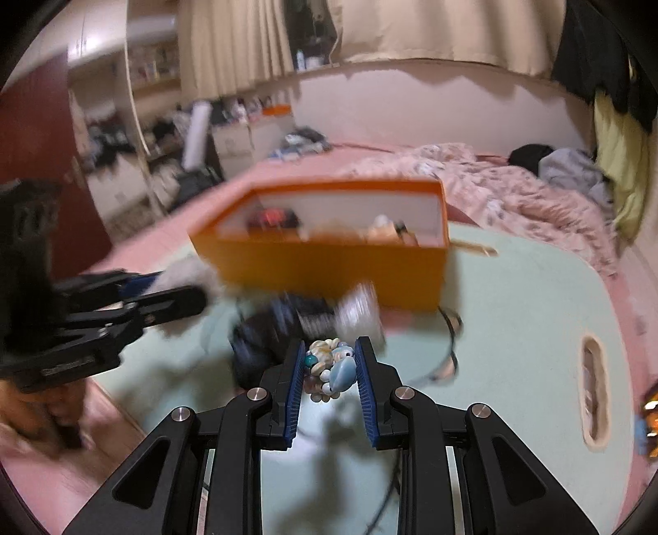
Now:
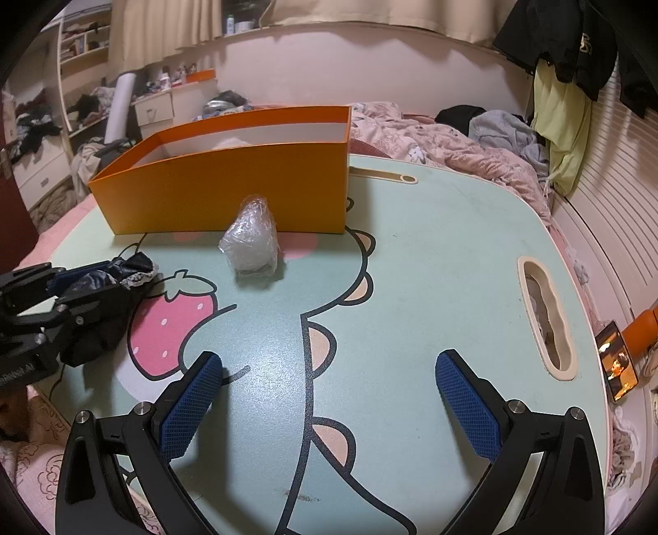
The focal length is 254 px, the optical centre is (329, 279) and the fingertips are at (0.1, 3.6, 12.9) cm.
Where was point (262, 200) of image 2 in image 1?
[370, 286]
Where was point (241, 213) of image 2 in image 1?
[352, 299]
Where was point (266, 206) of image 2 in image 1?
[374, 292]
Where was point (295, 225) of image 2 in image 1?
[394, 305]
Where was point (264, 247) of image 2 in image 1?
[372, 332]
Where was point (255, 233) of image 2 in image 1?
[366, 321]
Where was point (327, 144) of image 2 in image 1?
[431, 249]
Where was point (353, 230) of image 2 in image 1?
[443, 309]
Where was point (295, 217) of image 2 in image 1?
[396, 299]
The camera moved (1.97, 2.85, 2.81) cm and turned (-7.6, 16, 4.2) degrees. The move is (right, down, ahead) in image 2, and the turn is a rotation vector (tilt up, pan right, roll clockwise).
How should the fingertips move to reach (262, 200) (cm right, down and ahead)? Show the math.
In image 1: (370, 286)
Lens distortion: too large to triangulate
Depth ~ 14.7 cm
Right of the camera ~ -4.1 cm
Down from the camera ~ -4.9 cm
From the fingertips = (right, down, depth) - fingertips = (-4.1, -4.9, 14.7) - (0.1, 3.6, 12.9) = (-4.2, -8.5, 1.8) cm
Is that point where the fingertips would close? no
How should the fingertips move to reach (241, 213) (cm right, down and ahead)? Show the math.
In image 1: (352, 299)
Lens distortion: too large to triangulate
Depth ~ 14.2 cm
Right of the camera ~ -5.2 cm
Down from the camera ~ -4.0 cm
From the fingertips = (right, down, depth) - fingertips = (-5.2, -4.0, 14.2) - (0.1, 3.6, 12.9) = (-5.3, -7.6, 1.3) cm
Is that point where the fingertips would close? no
